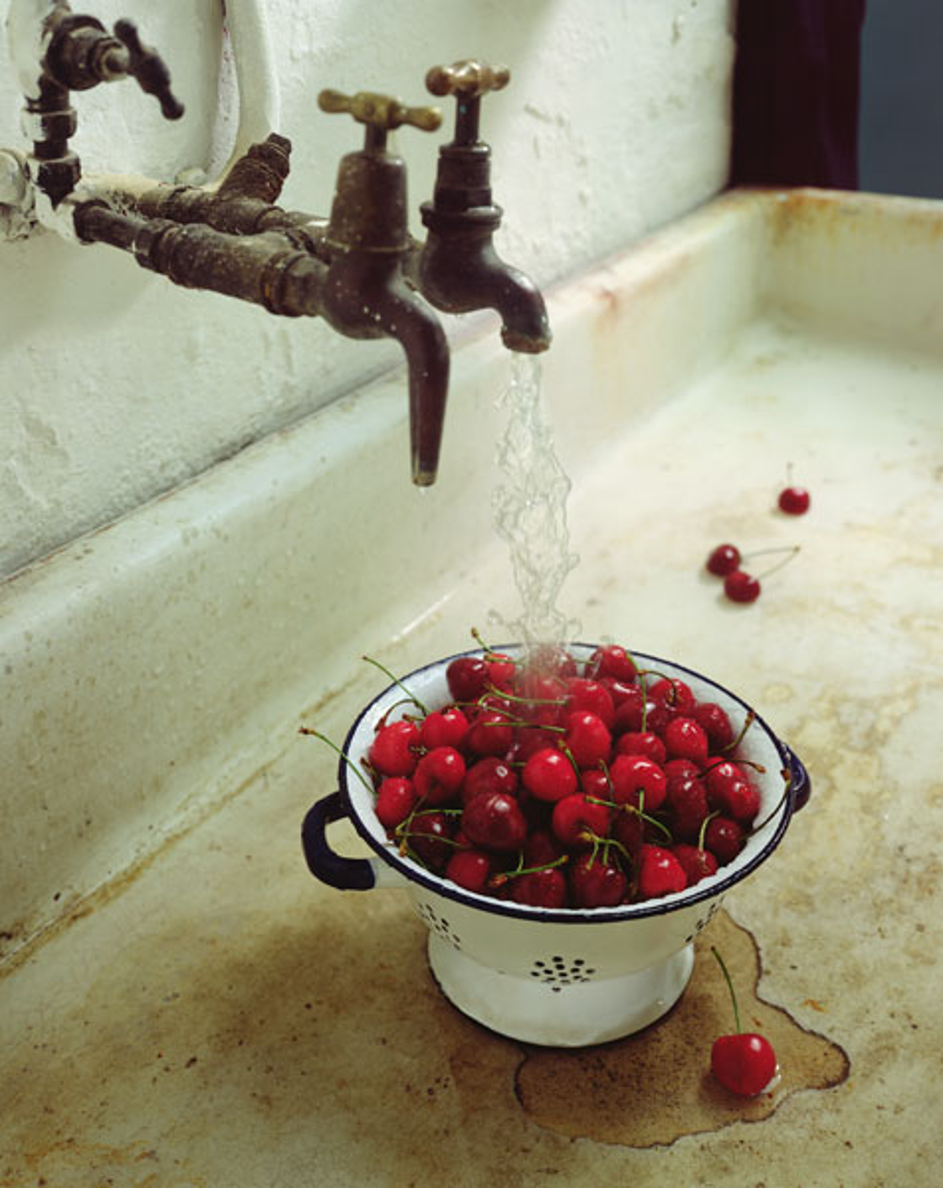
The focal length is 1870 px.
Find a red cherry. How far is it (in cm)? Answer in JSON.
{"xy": [741, 1054], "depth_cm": 80.8}
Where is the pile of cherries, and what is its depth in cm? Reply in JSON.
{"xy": [563, 781], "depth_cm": 81.9}
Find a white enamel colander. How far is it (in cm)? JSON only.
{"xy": [539, 941], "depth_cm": 77.0}
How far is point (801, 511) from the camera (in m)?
1.225
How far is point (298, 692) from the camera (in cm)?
103.9
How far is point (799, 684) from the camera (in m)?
1.053
